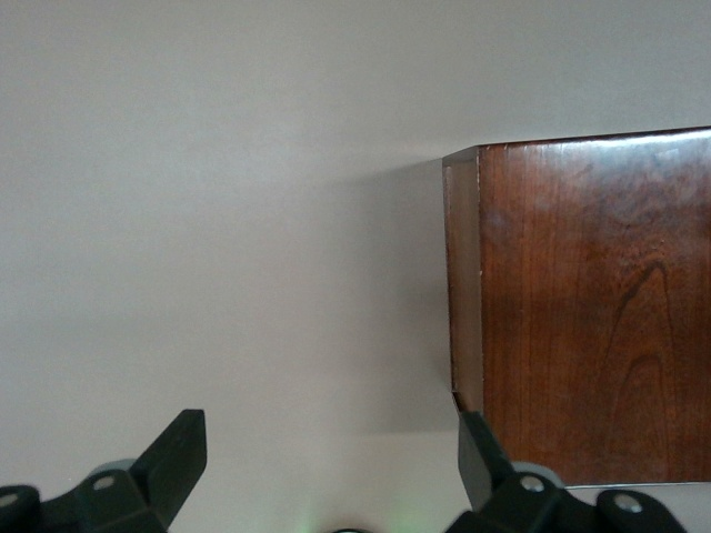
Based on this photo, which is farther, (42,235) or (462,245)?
(42,235)

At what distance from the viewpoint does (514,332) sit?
0.405 metres

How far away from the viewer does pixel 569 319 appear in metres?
0.400

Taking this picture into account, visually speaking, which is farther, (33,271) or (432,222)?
(33,271)

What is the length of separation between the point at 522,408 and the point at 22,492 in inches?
16.09

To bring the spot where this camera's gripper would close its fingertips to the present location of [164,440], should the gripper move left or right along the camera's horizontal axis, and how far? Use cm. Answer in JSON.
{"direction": "left", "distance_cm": 4.7}

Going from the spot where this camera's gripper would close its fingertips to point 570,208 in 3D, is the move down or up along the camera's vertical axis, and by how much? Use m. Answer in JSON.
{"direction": "up", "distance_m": 0.118}

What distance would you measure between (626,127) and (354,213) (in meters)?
0.376

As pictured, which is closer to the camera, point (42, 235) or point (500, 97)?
point (500, 97)

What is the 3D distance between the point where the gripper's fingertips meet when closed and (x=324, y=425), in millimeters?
537

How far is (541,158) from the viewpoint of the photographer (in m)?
0.372

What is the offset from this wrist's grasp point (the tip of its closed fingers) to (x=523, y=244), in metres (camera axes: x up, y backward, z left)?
(0.086, -0.224, -0.159)

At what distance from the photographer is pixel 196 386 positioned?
26.26 inches

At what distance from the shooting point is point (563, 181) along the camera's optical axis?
0.376 metres

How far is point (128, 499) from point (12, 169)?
70.6 cm

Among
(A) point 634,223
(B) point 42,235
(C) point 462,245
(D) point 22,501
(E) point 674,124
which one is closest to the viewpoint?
(D) point 22,501

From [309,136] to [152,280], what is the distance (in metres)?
0.314

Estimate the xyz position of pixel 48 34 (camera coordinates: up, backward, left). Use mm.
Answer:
(317, -574, 416)

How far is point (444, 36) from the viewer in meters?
0.551

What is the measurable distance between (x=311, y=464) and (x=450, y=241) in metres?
0.416

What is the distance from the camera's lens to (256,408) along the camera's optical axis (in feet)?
2.195

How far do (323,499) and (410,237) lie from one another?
447mm

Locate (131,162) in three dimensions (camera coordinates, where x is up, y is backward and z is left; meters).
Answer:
(0.153, -0.602, 0.320)

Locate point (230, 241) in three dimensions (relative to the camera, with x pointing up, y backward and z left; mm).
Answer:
(43, -618, 184)

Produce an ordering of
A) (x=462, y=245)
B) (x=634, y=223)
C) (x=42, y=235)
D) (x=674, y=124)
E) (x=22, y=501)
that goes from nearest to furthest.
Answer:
(x=22, y=501) < (x=634, y=223) < (x=462, y=245) < (x=674, y=124) < (x=42, y=235)

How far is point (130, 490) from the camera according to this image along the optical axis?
0.102 m

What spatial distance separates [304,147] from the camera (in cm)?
58.7
